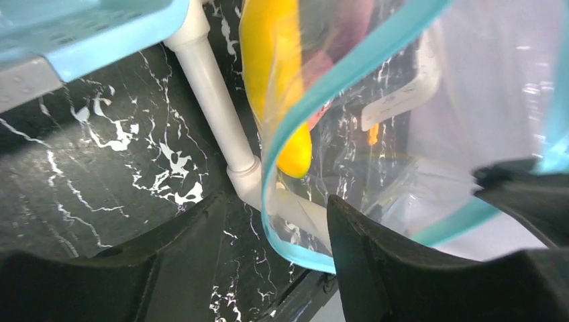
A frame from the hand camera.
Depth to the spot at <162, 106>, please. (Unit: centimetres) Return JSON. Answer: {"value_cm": 22.1}
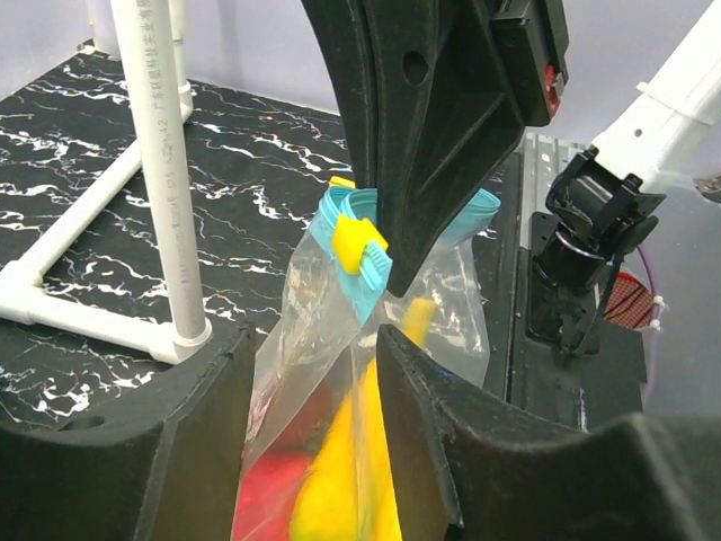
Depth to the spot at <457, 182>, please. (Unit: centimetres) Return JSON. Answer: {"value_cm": 18.7}
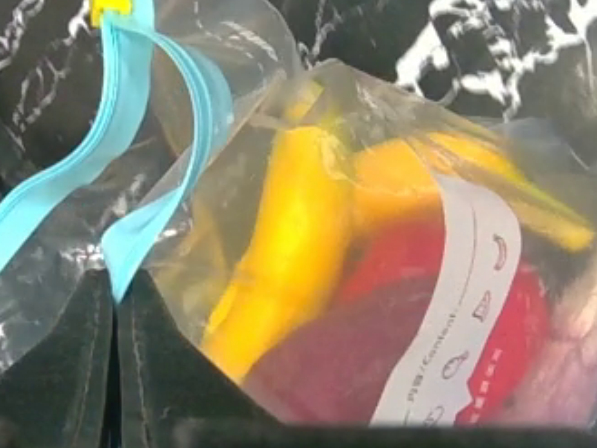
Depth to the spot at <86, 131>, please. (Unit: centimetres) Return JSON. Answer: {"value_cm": 42.7}
